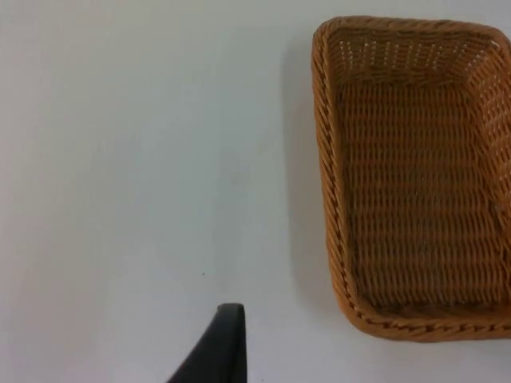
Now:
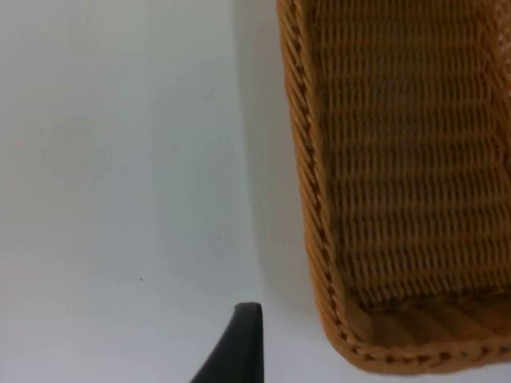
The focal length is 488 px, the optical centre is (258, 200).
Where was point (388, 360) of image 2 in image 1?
[385, 326]
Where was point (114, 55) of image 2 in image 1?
[197, 120]
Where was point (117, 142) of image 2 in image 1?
[194, 177]
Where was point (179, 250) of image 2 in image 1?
[232, 255]
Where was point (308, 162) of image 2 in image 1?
[330, 186]
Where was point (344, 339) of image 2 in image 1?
[352, 308]
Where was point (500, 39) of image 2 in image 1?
[483, 119]
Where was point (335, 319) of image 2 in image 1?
[346, 294]
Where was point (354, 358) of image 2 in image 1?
[359, 323]
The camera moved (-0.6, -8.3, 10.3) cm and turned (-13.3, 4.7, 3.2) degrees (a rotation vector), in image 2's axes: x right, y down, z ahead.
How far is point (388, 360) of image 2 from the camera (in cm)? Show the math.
Same point in image 1: (385, 326)
Lens distortion: small
Without the rotation = (385, 326) rotated by (13.3, -4.7, -3.2) degrees = (343, 203)
Disparity in y = 203 - 360 = -157 px
Pixels from centre = 203 - 200 = 3 px
Depth = (focal length · move down - pixels from centre · move ahead) / disparity = (488 · (-8.3) - 3 · 10.3) / (-157) = (-4050.4 - 30.9) / (-157) = -4081.3 / (-157) = 26.0 cm
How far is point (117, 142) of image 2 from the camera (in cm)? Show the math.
Same point in image 1: (194, 177)
Lens distortion: small
Without the rotation = (194, 177) rotated by (13.3, -4.7, -3.2) degrees = (145, 64)
Disparity in y = 64 - 142 = -78 px
Pixels from centre = 64 - 200 = -136 px
Depth = (focal length · move down - pixels from centre · move ahead) / disparity = (488 · (-8.3) - (-136) · 10.3) / (-78) = (-4050.4 - (-1400.8)) / (-78) = -2649.6 / (-78) = 34.0 cm
